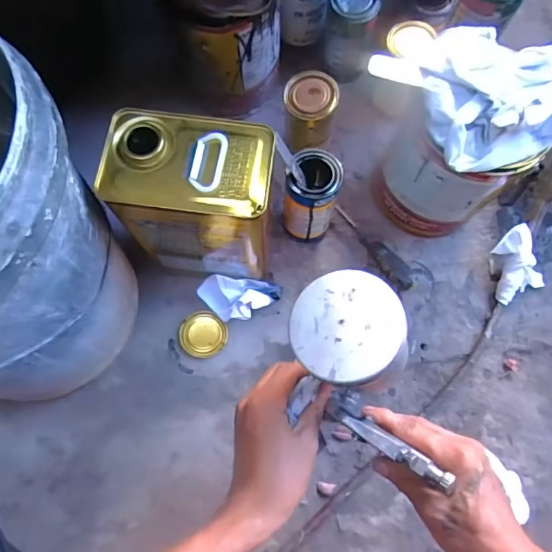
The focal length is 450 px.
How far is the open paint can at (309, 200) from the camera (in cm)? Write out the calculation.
Endpoints: (323, 150), (296, 238)
Physical size ~ 13.0 cm
Size in pixels = sqrt((323 - 296)**2 + (238 - 150)**2) = 92 px
Depth = focal length * physical size / size in pixels = 450 * 13.0 / 92 = 63.6 cm
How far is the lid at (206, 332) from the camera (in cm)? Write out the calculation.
Endpoints: (177, 334), (228, 334)
Physical size ~ 7.1 cm
Size in pixels = 228 - 177 = 51 px
Depth = focal length * physical size / size in pixels = 450 * 7.1 / 51 = 62.6 cm
